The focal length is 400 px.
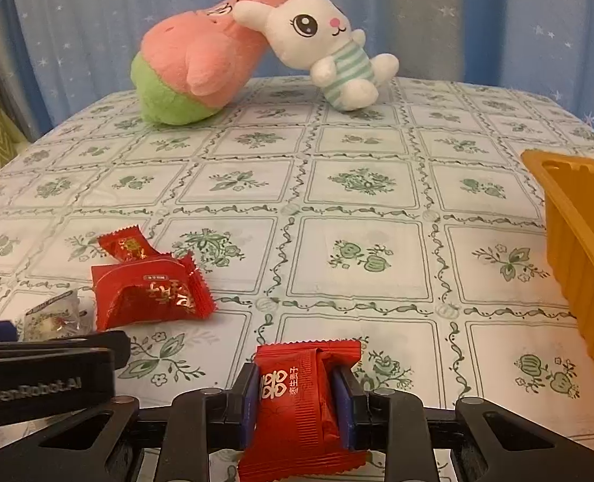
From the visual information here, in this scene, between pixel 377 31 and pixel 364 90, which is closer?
pixel 364 90

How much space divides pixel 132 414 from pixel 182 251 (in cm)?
19.1

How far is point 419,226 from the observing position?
0.27 m

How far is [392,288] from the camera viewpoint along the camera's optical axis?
22.2 cm

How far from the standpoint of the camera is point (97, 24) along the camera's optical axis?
821mm

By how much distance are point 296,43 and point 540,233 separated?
11.97 inches

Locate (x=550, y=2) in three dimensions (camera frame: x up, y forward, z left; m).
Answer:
(0.414, 0.492, -0.421)

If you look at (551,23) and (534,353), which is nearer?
(534,353)

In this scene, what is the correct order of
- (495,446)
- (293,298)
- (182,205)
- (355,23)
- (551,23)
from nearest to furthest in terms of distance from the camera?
1. (495,446)
2. (293,298)
3. (182,205)
4. (551,23)
5. (355,23)

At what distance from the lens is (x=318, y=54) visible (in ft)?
1.34

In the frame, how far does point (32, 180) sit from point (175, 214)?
22.8 centimetres

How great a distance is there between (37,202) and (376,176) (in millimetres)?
315

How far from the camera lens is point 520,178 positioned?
0.32 meters

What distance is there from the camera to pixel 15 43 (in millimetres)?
931

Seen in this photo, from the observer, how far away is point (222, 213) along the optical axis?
0.29 m

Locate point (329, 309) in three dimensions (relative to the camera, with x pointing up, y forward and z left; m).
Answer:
(-0.036, 0.212, -0.017)

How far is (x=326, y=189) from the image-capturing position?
30.6 centimetres

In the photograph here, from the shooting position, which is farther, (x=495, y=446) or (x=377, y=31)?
(x=377, y=31)

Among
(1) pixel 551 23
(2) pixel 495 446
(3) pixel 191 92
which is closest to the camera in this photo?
(2) pixel 495 446

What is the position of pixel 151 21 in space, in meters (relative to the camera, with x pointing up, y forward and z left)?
(0.500, 0.766, 0.320)

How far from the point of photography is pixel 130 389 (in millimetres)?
177

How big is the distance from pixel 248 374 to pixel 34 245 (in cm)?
26.1

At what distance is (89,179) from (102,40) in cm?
72.5
